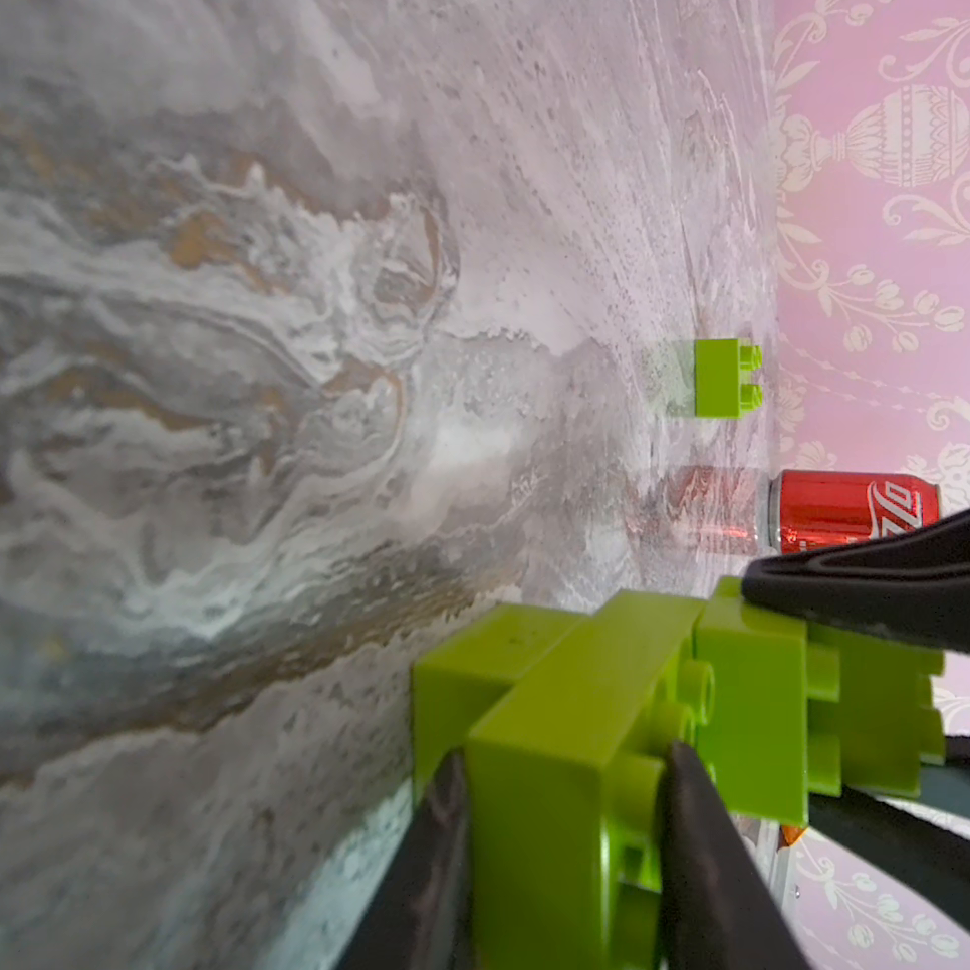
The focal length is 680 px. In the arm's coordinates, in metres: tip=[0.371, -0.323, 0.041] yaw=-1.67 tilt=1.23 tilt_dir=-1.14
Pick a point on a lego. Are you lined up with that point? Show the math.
Lego: at (573, 689)
Spot straight below the gripper: (398, 738)
Gap right in the image ≈ 0.003 m
Gap up in the image ≈ 0.010 m
Image right, in the arm's axes = (cos(yaw), sin(yaw)) = (cos(-1.67), sin(-1.67)) = (-0.099, -0.995)
Image up, in the arm's axes = (-sin(yaw), cos(yaw)) = (0.995, -0.099)
Move = gap right × image right + gap up × image up = 0.003 × (-0.099, -0.995) + 0.010 × (0.995, -0.099) = (0.010, -0.004) m
Goal = tip + move = (0.371, -0.323) + (0.010, -0.004) = (0.381, -0.327) m
Length of the move = √(0.010² + (-0.004)²) = 0.011 m
Lined up (within 0.02 m)? 0.011 < 0.02, so yes
